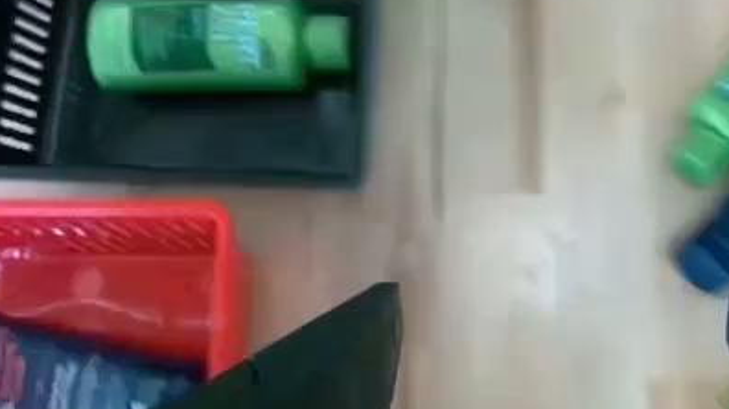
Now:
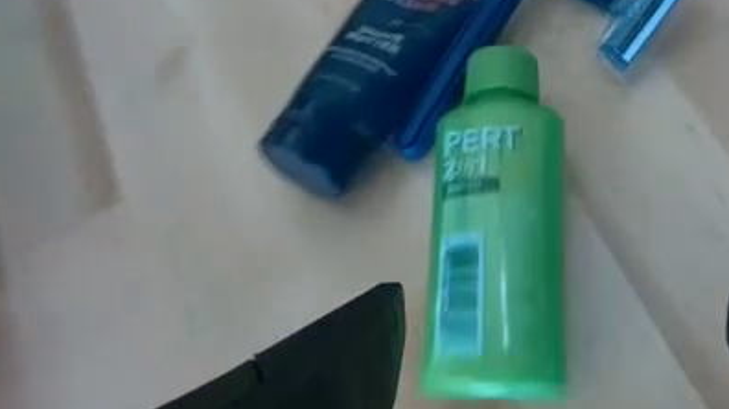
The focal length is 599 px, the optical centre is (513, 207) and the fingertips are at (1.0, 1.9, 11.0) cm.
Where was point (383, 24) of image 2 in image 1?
out of view
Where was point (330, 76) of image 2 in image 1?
out of view
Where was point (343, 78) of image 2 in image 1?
out of view
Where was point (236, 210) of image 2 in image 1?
[626, 253]
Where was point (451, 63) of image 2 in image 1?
out of view
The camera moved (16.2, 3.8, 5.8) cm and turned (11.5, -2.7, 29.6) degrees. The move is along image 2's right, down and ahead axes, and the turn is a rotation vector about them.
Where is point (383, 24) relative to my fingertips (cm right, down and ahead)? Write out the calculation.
Same point in image 1: out of view, so can't triangulate
Depth ≈ 18.9 cm
Right of the camera = (x - centre x) · depth / focal length = (383 - 513) · 18.9 / 599 = -4.1 cm
Down from the camera = (y - centre y) · depth / focal length = (24 - 207) · 18.9 / 599 = -5.8 cm
Offset = (right, down, depth) - fingertips = (-4.1, -5.8, 18.9) - (1.0, 1.9, 11.0) = (-5.1, -7.7, 7.9) cm
Between the fingers? no
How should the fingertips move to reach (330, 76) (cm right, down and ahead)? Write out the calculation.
Same point in image 1: out of view, so can't triangulate
Depth ≈ 17.9 cm
Right of the camera = (x - centre x) · depth / focal length = (330 - 513) · 17.9 / 599 = -5.5 cm
Down from the camera = (y - centre y) · depth / focal length = (76 - 207) · 17.9 / 599 = -3.9 cm
Offset = (right, down, depth) - fingertips = (-5.5, -3.9, 17.9) - (1.0, 1.9, 11.0) = (-6.5, -5.8, 6.9) cm
Between the fingers? no
